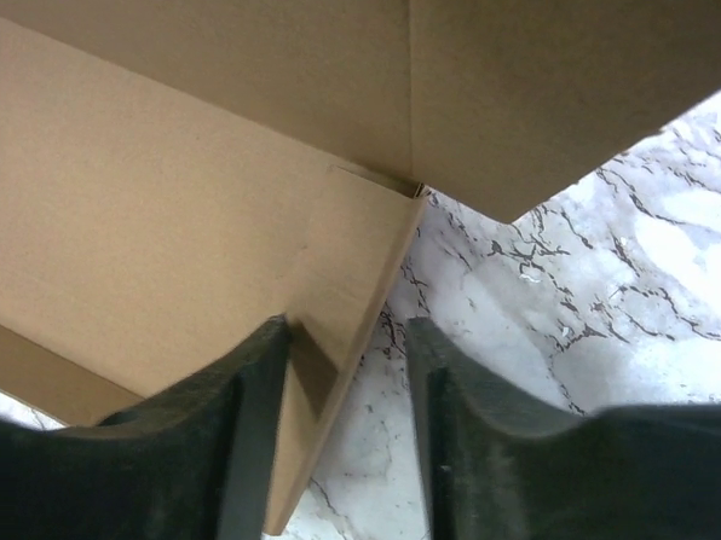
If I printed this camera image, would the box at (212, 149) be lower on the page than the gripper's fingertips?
No.
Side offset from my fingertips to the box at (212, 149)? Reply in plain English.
Probably 2.0 inches left.
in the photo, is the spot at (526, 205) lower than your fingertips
No.
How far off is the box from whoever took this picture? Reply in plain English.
7.0 inches from the camera.
